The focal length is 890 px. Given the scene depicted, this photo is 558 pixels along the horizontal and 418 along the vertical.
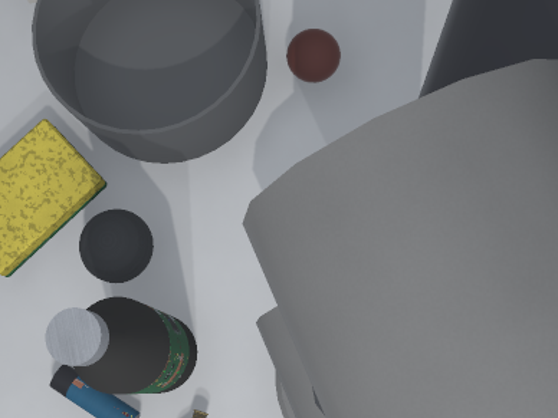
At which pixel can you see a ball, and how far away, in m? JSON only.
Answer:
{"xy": [314, 55], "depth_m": 0.685}

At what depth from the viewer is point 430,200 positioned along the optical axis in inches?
8.04

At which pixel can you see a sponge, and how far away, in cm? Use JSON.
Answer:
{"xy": [25, 198], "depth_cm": 69.6}

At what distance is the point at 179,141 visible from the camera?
65.9cm

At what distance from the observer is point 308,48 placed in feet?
2.25

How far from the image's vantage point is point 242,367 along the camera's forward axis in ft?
2.25

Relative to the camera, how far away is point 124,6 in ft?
2.44

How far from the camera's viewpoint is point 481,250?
20.1cm

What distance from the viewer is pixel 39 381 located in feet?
2.27

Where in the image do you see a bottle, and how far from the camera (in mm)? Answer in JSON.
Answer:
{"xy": [122, 346], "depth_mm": 509}

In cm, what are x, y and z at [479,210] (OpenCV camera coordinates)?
(4.5, 0.0, 20.3)

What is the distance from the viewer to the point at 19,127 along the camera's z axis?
28.90 inches
